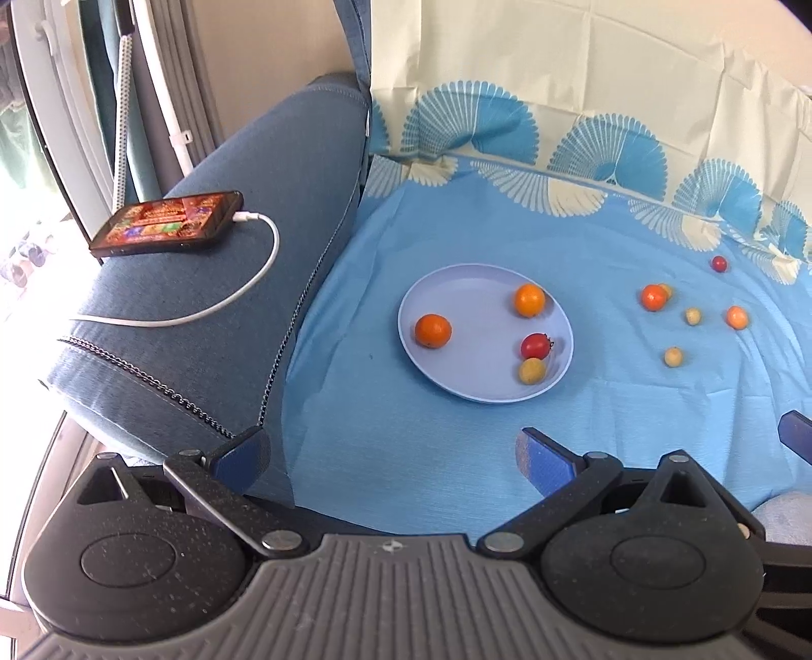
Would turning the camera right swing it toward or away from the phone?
away from
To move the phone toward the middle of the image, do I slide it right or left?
right
